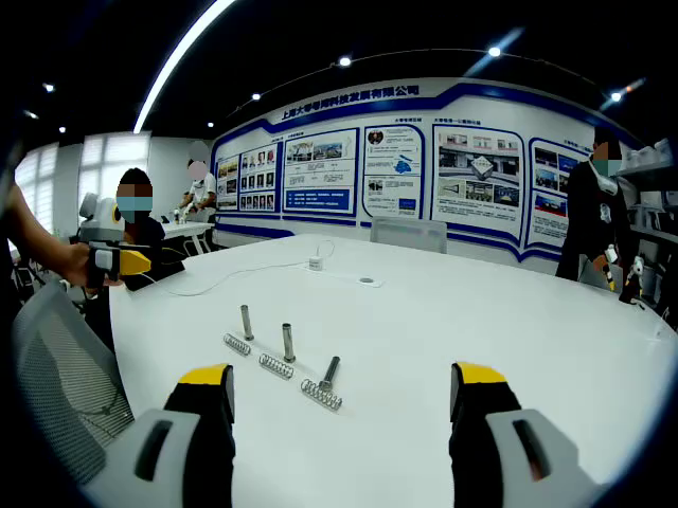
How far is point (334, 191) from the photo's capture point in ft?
8.38

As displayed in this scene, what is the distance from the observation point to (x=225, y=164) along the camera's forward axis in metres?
3.67

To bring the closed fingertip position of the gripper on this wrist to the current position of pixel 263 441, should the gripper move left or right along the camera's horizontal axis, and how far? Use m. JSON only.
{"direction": "left", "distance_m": 0.080}

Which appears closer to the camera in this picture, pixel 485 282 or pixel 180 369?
pixel 180 369

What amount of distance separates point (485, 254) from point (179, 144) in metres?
5.49

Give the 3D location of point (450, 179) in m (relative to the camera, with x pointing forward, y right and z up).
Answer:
(1.848, 1.025, 0.789)

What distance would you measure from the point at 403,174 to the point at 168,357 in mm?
2295

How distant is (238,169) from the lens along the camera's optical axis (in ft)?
11.31

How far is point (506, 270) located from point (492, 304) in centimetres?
46.8

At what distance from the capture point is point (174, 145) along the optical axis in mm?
3126

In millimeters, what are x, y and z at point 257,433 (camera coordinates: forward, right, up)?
(160, -84, -168)

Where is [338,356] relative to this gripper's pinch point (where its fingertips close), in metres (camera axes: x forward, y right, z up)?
(0.173, -0.010, -0.072)

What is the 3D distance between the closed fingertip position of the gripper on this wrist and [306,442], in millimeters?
120

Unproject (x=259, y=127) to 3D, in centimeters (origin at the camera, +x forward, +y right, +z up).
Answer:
(300.3, -138.0, 221.6)

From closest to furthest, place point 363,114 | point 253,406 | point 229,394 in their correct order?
1. point 229,394
2. point 253,406
3. point 363,114

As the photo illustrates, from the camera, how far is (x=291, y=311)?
423 millimetres

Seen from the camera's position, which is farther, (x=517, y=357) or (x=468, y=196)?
(x=468, y=196)

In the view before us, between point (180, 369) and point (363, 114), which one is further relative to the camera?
point (363, 114)

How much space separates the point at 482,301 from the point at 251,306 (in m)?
0.55

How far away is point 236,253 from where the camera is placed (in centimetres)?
84.7

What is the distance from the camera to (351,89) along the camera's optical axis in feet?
6.93

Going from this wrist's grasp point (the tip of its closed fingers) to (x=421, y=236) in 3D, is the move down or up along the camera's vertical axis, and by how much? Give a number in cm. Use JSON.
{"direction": "up", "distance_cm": 20.2}

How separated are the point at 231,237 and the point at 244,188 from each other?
3.457 ft

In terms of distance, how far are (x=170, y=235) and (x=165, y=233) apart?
52mm

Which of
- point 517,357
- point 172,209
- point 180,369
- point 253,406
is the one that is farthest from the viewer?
point 172,209

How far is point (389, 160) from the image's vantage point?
6.968ft

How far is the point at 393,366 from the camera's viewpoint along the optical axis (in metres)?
0.28
